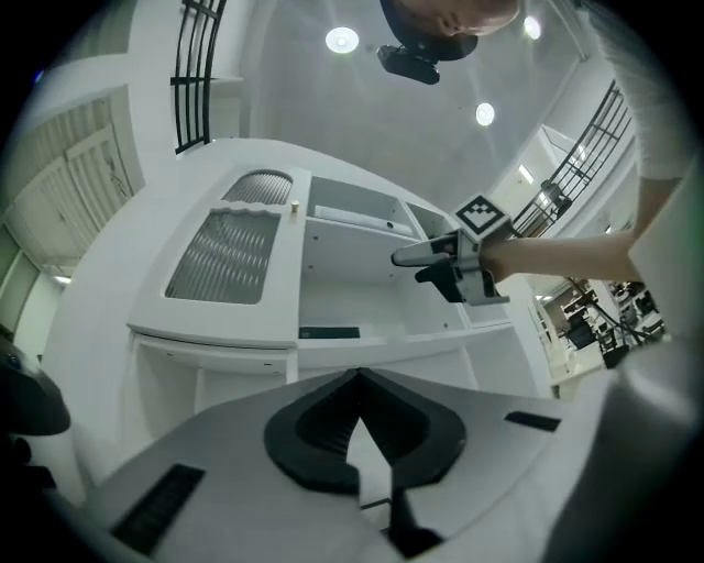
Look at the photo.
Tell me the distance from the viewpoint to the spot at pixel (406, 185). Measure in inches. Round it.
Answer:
131 in.
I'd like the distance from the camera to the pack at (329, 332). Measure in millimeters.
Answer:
403 mm.
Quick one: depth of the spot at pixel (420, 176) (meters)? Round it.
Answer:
3.15 m.
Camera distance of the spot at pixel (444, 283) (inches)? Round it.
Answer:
11 in.
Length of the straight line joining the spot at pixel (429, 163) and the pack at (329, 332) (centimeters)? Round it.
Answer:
399 cm.
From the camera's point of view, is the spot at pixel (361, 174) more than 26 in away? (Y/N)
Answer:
Y.
